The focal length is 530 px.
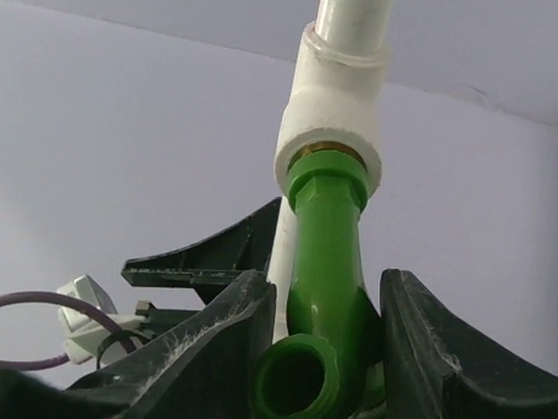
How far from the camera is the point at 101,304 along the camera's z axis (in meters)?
0.377

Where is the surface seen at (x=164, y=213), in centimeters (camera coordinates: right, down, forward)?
(-15.0, 0.5, 72.4)

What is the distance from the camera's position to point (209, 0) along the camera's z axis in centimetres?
76.1

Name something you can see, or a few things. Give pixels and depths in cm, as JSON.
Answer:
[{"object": "faucet", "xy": [326, 273], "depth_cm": 13.8}, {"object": "fitting", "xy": [333, 112], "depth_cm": 17.6}]

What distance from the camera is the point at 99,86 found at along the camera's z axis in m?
0.804

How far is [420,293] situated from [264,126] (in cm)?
68.4

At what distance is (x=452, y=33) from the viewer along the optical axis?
2.325 ft

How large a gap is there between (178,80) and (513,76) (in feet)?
1.637

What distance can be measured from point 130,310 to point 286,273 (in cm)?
45.6

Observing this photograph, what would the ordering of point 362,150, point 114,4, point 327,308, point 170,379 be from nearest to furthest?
point 170,379
point 327,308
point 362,150
point 114,4

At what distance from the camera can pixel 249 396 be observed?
0.345 ft

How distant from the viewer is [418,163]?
777mm

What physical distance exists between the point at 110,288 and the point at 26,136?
0.841 feet

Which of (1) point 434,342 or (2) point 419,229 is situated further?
(2) point 419,229

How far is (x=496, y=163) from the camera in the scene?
2.575 ft

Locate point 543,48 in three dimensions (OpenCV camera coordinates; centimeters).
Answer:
(36.3, -22.1, 68.7)

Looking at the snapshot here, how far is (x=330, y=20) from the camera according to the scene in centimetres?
17.9

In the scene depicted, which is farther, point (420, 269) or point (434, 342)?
point (420, 269)
